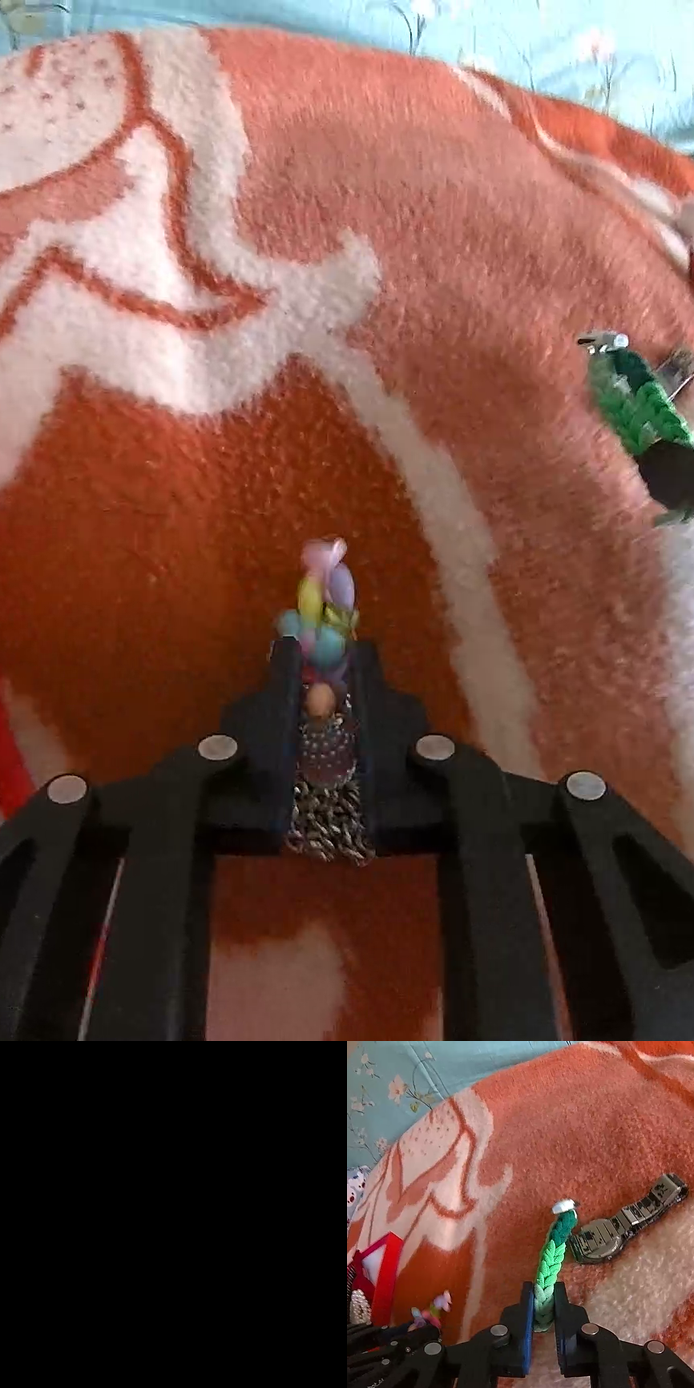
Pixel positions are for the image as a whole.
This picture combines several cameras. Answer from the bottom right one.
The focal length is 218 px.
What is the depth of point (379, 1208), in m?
0.394
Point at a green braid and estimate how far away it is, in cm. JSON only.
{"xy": [553, 1258], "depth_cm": 12.1}
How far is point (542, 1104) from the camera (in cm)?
26.2
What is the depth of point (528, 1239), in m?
0.174
